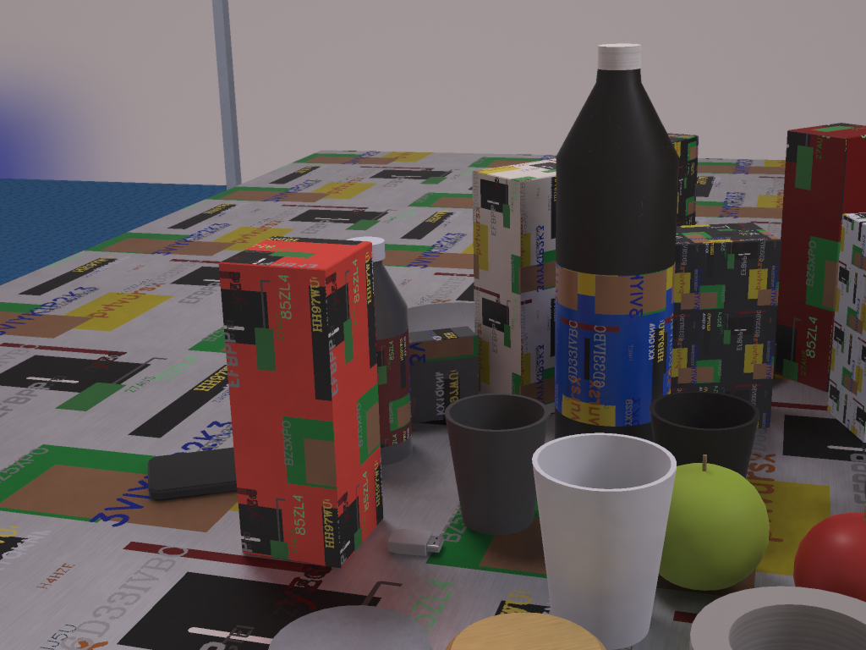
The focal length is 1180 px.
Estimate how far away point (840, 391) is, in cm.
96.8
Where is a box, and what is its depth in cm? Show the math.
Position in the image: (304, 396)
Edge pixels: (294, 237), (308, 562)
Apparent size = √((308 - 294)² + (562 - 237)²) = 325 px
Real size ≈ 21.1 cm
Distance = focal length × real size / apparent size = 1180 × 21.1 / 325 = 76.6 cm
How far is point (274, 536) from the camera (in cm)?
77.0
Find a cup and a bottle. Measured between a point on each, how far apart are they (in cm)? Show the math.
Cup: pixel (496, 459), depth ≈ 77.4 cm
Bottle: pixel (614, 256), depth ≈ 83.4 cm
Gap in the image plane ≈ 16.1 cm
Depth gap = 83.4 - 77.4 = 6.0 cm
Total distance = √(gap in the image plane² + depth gap²) = √(16.1² + 6.0²) = 17.2 cm
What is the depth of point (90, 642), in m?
0.685
